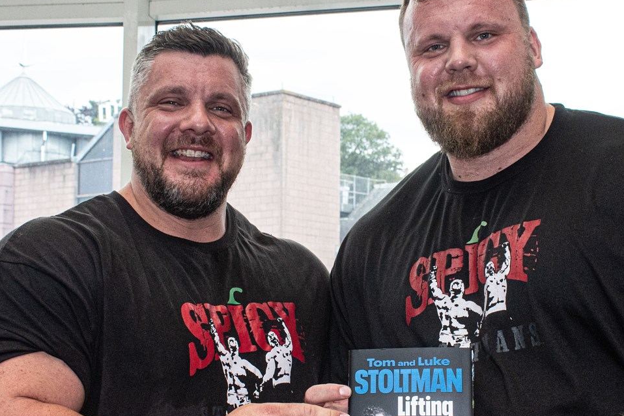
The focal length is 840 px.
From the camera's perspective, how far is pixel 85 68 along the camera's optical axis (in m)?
4.55

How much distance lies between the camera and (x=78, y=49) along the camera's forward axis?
4.56 metres

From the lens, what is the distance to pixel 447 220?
2228mm

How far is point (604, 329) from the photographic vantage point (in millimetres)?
1885

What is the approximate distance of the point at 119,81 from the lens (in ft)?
14.4

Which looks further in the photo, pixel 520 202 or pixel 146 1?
pixel 146 1

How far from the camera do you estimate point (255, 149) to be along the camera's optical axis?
444cm

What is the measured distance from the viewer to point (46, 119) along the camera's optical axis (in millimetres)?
4592

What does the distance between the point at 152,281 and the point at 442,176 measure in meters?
0.85

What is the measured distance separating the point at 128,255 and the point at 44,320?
0.32 m

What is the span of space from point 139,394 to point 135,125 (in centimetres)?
85

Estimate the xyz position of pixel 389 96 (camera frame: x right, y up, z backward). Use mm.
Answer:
(387, 554, -4223)

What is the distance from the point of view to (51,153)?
14.9 ft

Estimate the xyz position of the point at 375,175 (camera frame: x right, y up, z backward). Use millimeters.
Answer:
(314, 159, -4154)

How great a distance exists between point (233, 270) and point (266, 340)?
240mm

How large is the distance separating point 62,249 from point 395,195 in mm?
955

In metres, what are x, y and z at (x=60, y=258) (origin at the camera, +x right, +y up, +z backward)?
(-0.64, -0.13, -2.16)

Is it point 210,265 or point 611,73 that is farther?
point 611,73

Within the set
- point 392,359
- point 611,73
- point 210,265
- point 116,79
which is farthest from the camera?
point 116,79

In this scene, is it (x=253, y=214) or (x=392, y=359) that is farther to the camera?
(x=253, y=214)

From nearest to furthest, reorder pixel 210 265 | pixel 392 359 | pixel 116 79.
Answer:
pixel 392 359
pixel 210 265
pixel 116 79

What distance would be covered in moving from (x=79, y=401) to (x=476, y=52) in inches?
53.2

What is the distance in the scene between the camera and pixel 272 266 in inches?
102
